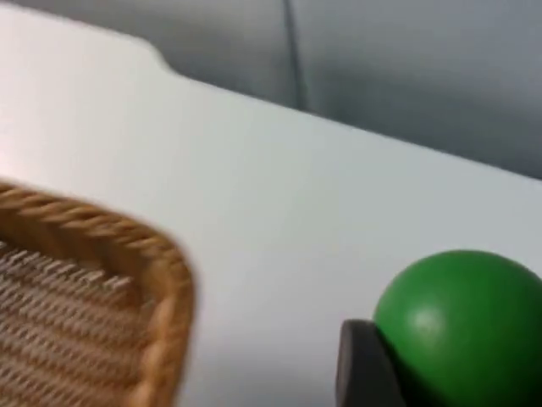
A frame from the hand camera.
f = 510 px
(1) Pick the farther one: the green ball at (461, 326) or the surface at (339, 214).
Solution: the surface at (339, 214)
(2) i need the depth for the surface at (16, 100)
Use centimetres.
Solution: 50 centimetres
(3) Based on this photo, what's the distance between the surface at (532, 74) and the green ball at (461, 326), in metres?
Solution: 0.38 metres
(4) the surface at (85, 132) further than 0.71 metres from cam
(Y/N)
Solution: N
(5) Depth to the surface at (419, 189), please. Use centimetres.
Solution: 43 centimetres
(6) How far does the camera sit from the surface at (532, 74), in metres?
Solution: 0.41 metres
